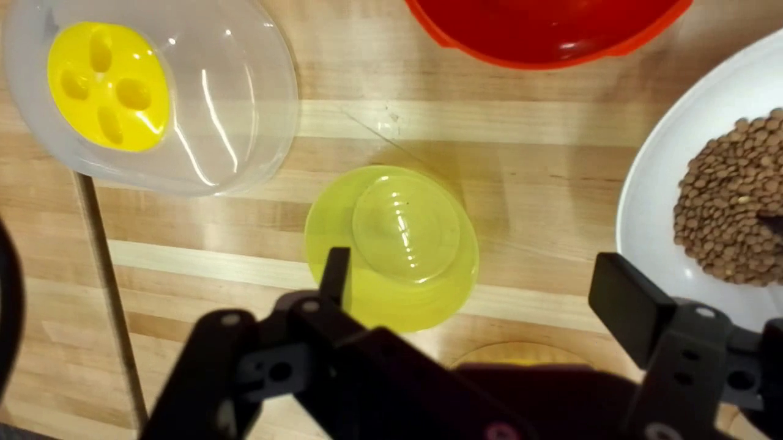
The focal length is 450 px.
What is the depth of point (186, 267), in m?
0.416
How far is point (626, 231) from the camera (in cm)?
22.6
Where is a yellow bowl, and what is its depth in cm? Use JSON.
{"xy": [397, 244], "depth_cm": 34.0}
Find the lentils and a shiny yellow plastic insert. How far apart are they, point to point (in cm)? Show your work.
Lentils: pixel (722, 208), depth ≈ 25.1 cm
Shiny yellow plastic insert: pixel (111, 86), depth ≈ 30.8 cm
Offset across the image ≈ 38.7 cm
Depth offset = 30.8 - 25.1 = 5.7 cm
Straight-line distance = sqrt(offset across the image^2 + depth offset^2) = sqrt(38.7^2 + 5.7^2) = 39.1 cm
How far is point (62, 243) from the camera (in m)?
0.454
